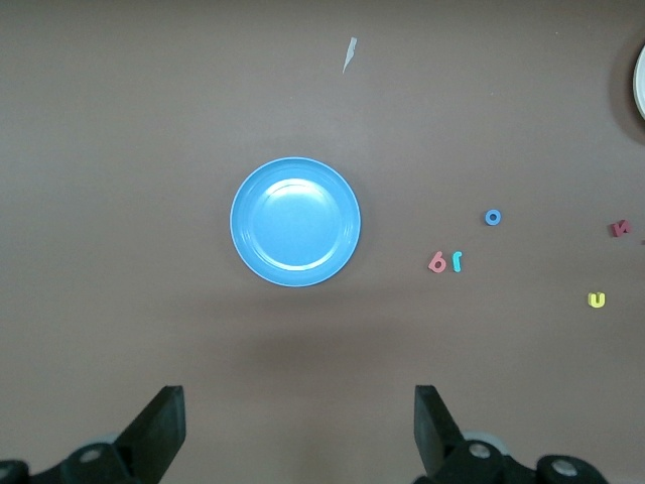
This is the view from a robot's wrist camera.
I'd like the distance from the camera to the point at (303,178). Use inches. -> 23.8 inches
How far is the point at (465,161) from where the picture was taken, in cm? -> 61.4 centimetres
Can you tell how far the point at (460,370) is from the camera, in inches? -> 25.7 inches
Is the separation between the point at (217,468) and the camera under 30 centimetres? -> No
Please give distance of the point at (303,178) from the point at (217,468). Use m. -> 0.509 metres
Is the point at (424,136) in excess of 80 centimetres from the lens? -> No
